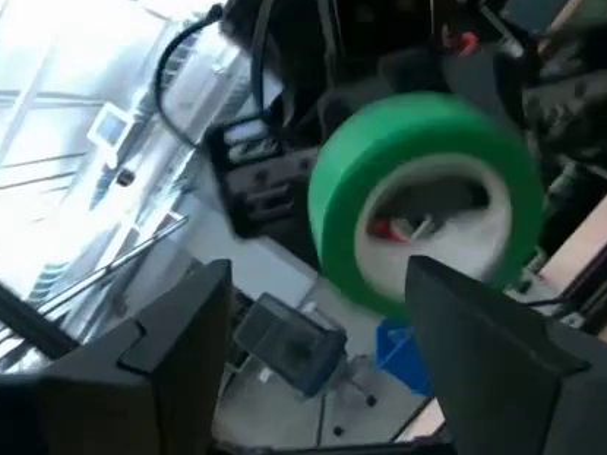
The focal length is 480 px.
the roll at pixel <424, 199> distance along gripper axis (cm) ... 2.9
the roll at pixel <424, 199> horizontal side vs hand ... right
